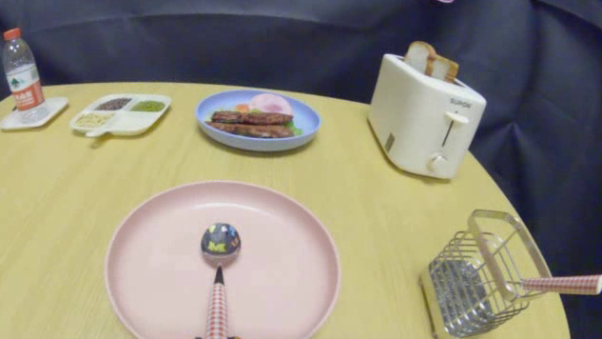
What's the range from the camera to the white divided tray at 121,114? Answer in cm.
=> 44.3 cm
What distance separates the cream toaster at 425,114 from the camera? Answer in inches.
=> 16.0 in
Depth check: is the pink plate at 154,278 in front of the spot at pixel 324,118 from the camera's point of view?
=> Yes
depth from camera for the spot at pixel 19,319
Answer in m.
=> 0.138 m
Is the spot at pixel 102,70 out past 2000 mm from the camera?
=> No
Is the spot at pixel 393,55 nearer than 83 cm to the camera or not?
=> Yes
